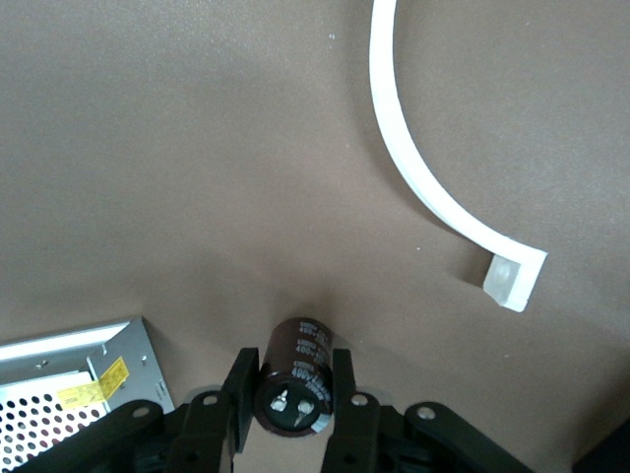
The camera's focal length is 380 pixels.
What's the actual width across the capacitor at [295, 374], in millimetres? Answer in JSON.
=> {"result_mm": 26}
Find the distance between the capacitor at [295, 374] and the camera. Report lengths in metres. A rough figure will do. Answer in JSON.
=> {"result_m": 0.13}
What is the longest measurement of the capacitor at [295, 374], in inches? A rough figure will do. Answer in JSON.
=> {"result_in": 2}
